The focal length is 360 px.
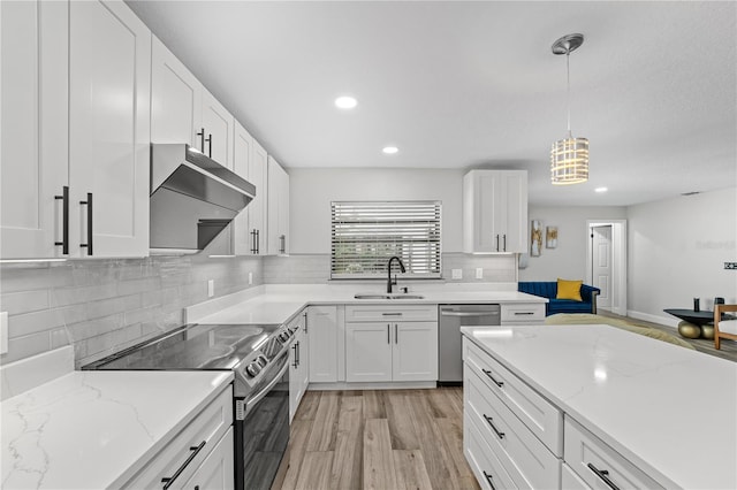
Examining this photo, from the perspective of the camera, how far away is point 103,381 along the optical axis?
1334 mm

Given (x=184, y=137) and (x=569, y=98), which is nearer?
(x=184, y=137)

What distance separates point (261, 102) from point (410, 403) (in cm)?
282

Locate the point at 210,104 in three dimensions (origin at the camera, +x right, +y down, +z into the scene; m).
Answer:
(-0.89, -0.79, 2.00)

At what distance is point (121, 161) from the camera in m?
1.25

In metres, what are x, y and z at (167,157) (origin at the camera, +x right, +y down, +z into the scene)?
(-0.81, -0.36, 1.44)

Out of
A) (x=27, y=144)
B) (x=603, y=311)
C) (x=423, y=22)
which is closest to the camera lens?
(x=27, y=144)

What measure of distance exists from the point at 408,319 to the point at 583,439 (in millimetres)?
2614

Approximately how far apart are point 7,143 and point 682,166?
19.4 ft

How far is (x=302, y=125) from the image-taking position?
2908 mm

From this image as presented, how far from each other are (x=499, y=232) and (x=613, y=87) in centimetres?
195

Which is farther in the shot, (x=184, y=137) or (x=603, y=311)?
(x=603, y=311)

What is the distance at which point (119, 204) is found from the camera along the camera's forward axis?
1240mm

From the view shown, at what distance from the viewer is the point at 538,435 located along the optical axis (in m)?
1.29

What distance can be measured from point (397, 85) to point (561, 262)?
23.7ft

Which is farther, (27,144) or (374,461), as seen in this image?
(374,461)

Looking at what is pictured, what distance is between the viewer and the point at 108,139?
1.18 m

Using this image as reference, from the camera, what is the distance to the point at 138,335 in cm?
189

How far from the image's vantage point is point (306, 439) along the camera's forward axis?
8.70 ft

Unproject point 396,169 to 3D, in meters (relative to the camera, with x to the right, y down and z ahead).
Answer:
(0.34, -0.92, 4.36)

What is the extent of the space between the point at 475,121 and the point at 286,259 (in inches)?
102

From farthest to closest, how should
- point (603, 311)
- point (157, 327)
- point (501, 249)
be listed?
point (603, 311), point (501, 249), point (157, 327)

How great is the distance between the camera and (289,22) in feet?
5.27
